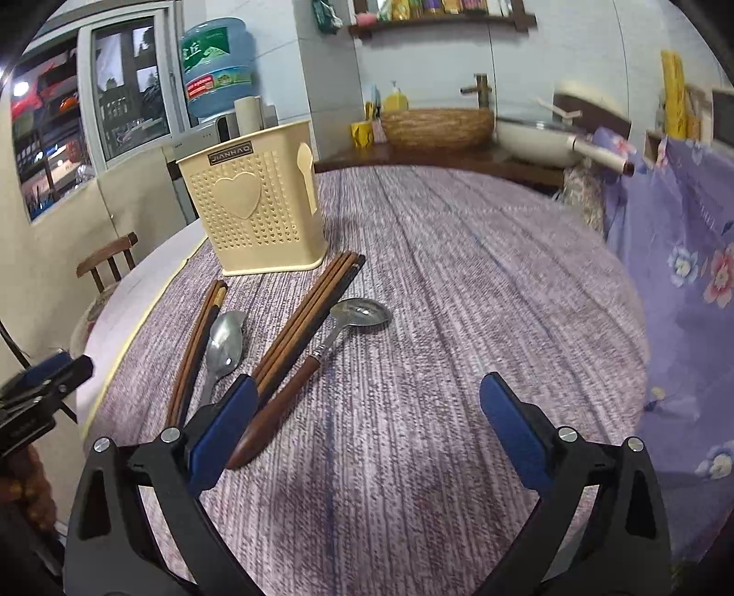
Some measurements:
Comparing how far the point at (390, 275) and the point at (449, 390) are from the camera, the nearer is the point at (449, 390).
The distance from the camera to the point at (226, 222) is 10.8 inches.
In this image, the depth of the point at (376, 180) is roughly 21.9 inches.
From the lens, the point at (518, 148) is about 23.6 inches away.
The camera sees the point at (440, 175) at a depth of 21.7 inches.
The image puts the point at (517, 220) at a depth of 13.6 inches.
